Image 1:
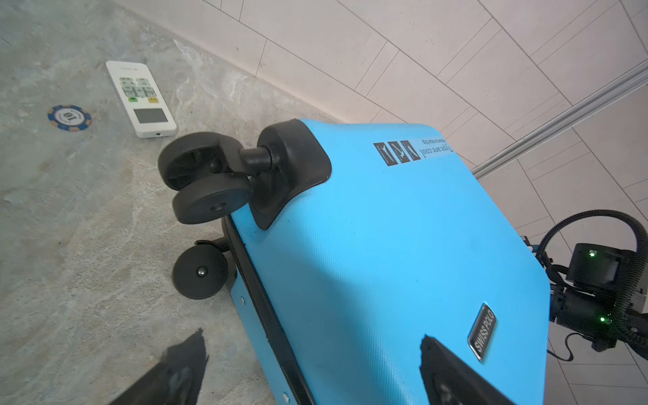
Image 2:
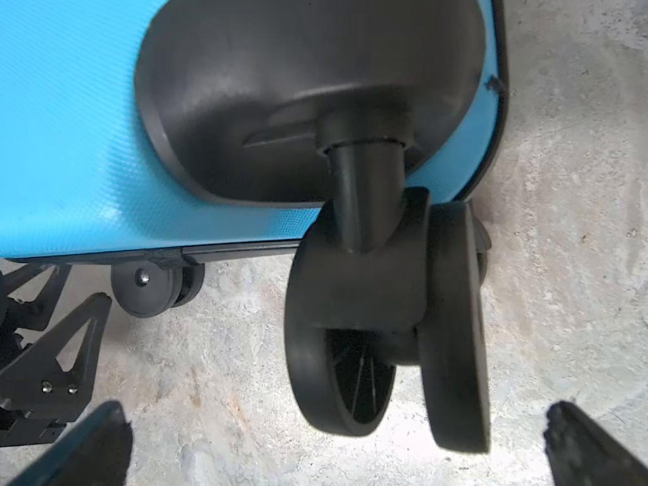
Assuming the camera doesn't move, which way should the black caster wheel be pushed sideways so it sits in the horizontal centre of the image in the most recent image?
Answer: Left
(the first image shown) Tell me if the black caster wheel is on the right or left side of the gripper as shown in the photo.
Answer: Left
